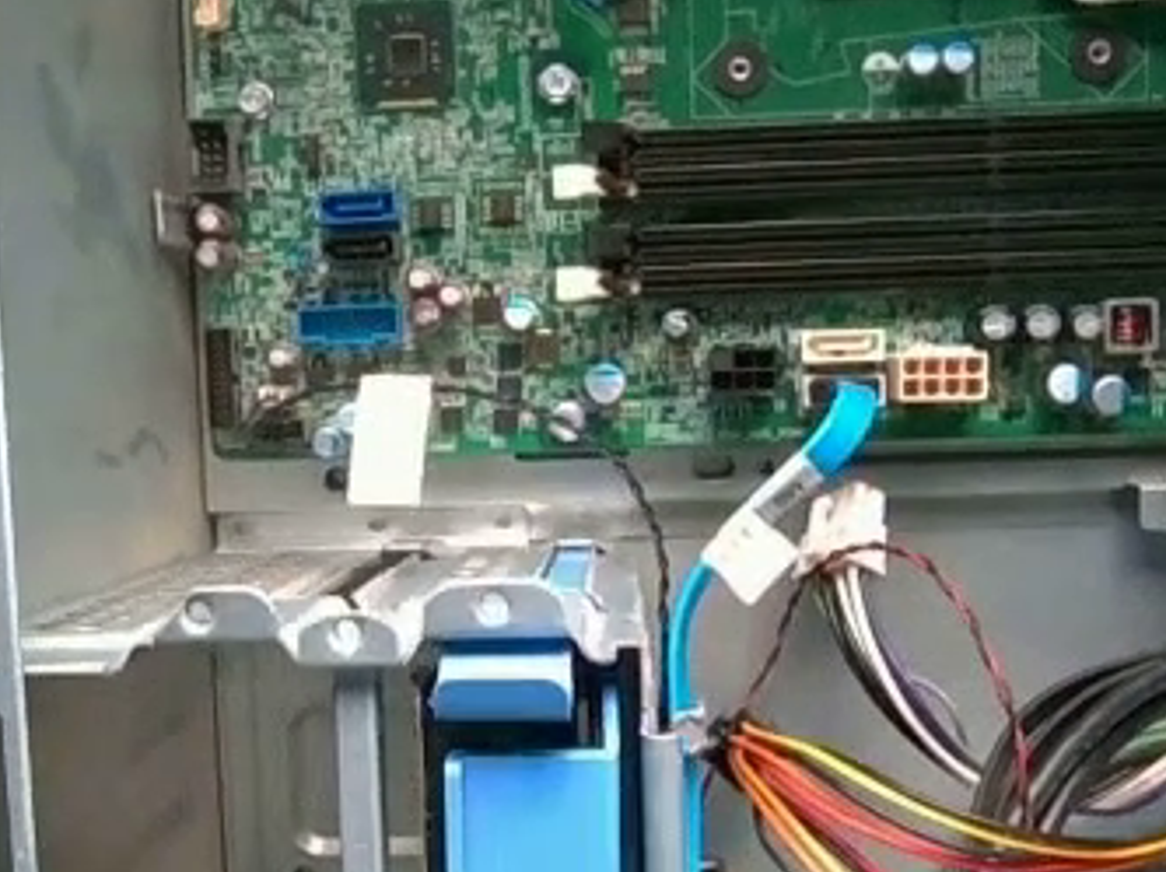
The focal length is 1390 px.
Operator: What's the small square chip seen at (x=400, y=36)'s width, in mm? Return JSON.
Robot: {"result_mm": 21}
Operator: What is the distance between the motherboard seen at (x=681, y=64) and the small square chip seen at (x=400, y=36), measured point to point, in mm? Return JSON.
Robot: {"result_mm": 61}
Operator: I'd like the distance from the camera to the small square chip seen at (x=400, y=36). Give it in mm. Return JSON.
Robot: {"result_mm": 301}
Operator: Report the depth value at the motherboard. Give it in mm. Return JSON.
Robot: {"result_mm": 298}
Operator: Estimate the distance from the camera to the connector seen at (x=929, y=372). Give it in mm. Return JSON.
Robot: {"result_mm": 291}
